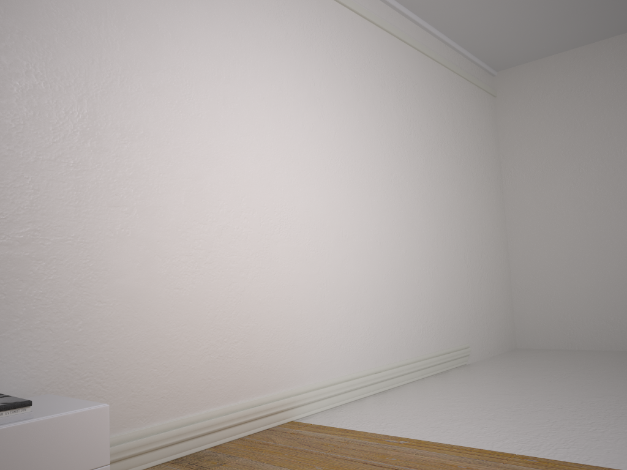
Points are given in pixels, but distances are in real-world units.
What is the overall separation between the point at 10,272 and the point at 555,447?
246 centimetres

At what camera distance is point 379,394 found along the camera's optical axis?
394 cm

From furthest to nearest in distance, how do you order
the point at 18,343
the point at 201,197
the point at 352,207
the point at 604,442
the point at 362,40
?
the point at 362,40 → the point at 352,207 → the point at 201,197 → the point at 604,442 → the point at 18,343

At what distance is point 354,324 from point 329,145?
1275 millimetres

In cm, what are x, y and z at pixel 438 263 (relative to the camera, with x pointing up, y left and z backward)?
(-25, -93, -488)

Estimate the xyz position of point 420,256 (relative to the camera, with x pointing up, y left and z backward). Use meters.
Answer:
(-0.18, -0.73, -4.64)

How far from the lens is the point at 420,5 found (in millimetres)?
4761

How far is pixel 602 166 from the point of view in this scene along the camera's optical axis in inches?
222

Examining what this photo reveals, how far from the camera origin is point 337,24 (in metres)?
4.04

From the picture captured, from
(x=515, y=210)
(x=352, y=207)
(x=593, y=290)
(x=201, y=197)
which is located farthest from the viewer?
(x=515, y=210)

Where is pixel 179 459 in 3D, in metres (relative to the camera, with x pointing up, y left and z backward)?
(-1.07, 0.75, -2.60)

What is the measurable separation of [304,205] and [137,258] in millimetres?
1258

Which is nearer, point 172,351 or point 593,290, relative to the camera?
point 172,351

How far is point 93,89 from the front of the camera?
2.48 meters

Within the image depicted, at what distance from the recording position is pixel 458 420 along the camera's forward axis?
121 inches

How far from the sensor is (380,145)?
433 cm

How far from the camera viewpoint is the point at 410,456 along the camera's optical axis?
2437 mm

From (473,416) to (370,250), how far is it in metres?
1.42

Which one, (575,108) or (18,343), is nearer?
(18,343)

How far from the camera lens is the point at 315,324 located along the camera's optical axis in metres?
3.50

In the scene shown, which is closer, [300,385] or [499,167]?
[300,385]

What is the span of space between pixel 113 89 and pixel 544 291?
4929mm

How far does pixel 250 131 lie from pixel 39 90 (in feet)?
3.93
